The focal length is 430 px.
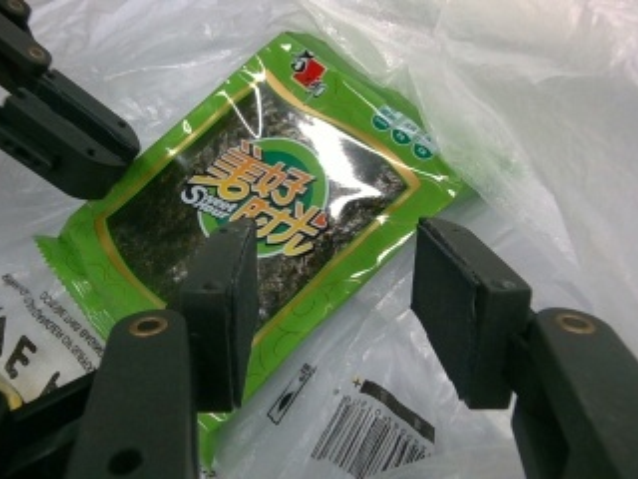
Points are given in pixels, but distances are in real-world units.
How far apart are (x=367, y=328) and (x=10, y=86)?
0.504 ft

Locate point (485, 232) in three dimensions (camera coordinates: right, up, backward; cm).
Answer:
(6.0, 0.3, -15.7)

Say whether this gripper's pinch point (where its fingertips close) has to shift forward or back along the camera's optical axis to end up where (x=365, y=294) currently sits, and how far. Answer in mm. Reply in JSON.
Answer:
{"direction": "forward", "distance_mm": 44}

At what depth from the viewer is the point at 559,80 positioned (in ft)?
0.582

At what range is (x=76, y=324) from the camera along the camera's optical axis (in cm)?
16.8

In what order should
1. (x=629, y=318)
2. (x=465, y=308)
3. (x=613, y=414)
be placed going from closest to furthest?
(x=613, y=414)
(x=465, y=308)
(x=629, y=318)

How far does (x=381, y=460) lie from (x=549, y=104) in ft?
0.482

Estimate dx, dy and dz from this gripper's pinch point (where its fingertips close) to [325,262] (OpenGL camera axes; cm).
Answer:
(-0.5, -0.1, -3.2)

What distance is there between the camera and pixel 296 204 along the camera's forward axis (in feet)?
0.514

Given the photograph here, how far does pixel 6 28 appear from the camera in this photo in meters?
0.148

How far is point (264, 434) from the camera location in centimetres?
14.4

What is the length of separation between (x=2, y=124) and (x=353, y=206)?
11.5 centimetres

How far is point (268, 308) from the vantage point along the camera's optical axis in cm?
14.1

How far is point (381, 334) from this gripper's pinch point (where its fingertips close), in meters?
0.047

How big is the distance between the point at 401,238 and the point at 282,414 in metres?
0.071

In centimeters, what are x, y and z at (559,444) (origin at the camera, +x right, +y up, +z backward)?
(3.6, -3.0, -6.4)

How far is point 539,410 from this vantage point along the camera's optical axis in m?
0.068

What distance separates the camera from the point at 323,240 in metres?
0.148

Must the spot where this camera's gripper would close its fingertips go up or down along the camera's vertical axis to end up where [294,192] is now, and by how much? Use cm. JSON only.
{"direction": "up", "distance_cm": 2.4}

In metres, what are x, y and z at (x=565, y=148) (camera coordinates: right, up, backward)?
(0.093, 0.034, -0.164)

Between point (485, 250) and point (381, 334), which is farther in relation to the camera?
point (381, 334)

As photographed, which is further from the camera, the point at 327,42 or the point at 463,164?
the point at 327,42

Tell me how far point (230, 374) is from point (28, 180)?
176 millimetres

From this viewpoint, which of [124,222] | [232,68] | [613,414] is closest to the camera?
[613,414]

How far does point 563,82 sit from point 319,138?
0.339 ft

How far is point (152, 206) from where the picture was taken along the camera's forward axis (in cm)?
16.8

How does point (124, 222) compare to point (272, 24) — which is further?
point (272, 24)
